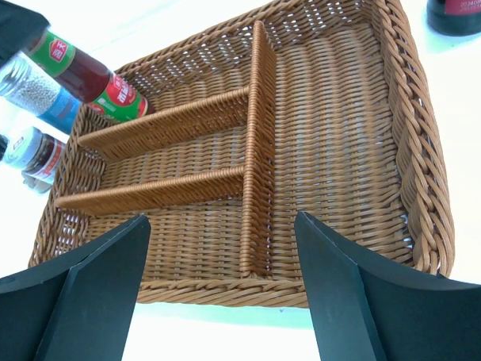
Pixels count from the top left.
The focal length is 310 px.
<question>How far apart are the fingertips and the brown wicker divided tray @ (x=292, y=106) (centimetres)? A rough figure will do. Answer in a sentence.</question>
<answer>The brown wicker divided tray @ (x=292, y=106) is located 20 cm from the end effector's fingertips.</answer>
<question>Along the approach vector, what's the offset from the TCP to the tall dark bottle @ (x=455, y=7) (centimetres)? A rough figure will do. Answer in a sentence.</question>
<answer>The gripper's remaining advance to be level with the tall dark bottle @ (x=455, y=7) is 19 cm.</answer>
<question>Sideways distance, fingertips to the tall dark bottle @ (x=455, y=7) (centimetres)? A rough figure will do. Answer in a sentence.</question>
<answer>The horizontal offset in the image from the tool tip to the tall dark bottle @ (x=455, y=7) is 19 cm right.</answer>
